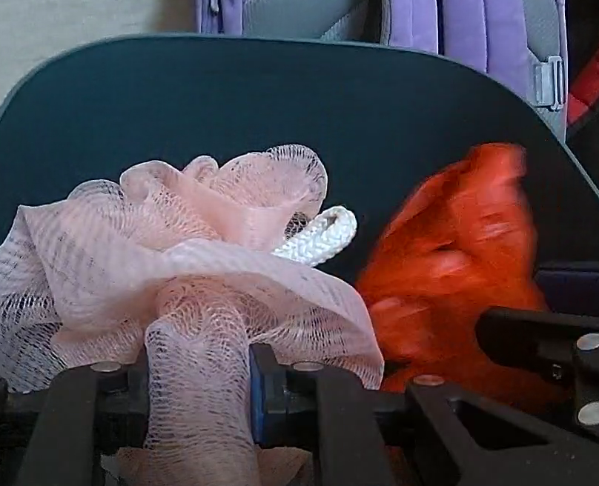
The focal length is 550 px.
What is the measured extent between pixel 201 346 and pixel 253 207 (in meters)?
0.05

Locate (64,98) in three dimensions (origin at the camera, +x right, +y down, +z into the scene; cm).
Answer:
(-9.8, -6.1, 21.5)

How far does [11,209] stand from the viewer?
178 mm

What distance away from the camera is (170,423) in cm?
10.9

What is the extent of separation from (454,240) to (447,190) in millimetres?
19

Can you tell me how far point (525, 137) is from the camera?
23.5 centimetres

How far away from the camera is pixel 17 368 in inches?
5.15

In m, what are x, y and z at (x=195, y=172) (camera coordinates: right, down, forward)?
(-0.030, -0.020, 0.157)

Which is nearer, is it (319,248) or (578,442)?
(578,442)

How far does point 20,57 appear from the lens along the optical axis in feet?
1.47

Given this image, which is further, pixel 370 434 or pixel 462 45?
pixel 462 45

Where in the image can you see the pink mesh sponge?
(168, 255)

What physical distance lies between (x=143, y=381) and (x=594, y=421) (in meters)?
0.09

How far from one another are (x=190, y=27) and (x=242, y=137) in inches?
10.60

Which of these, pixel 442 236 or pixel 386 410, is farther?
pixel 442 236

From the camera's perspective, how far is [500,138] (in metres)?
0.25

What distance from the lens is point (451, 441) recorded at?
0.08 metres

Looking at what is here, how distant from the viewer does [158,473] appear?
10.7 centimetres
